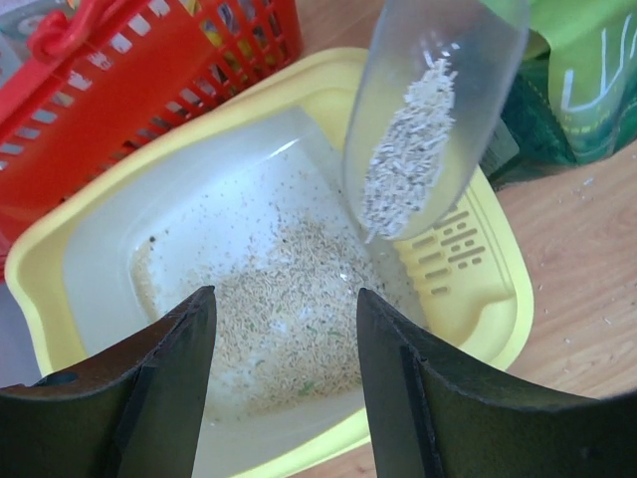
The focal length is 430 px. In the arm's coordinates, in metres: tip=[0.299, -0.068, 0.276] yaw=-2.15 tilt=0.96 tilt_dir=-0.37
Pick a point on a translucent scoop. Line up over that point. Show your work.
Translucent scoop: at (465, 32)
Spot straight below the gripper: (364, 275)
Gap right in the image ≈ 0.062 m
Gap up in the image ≈ 0.099 m
Image right, in the arm's axes = (cos(yaw), sin(yaw)) = (cos(-2.15), sin(-2.15)) = (-0.547, -0.837)
Image up, in the arm's axes = (-sin(yaw), cos(yaw)) = (0.837, -0.547)
Move = gap right × image right + gap up × image up = 0.062 × (-0.547, -0.837) + 0.099 × (0.837, -0.547) = (0.049, -0.106) m
Target = tip + move = (0.299, -0.068) + (0.049, -0.106) = (0.348, -0.174) m
Distance to move = √(0.049² + (-0.106)²) = 0.117 m
Lined up to begin with (within 0.02 m)? 0.117 ≥ 0.02, so no
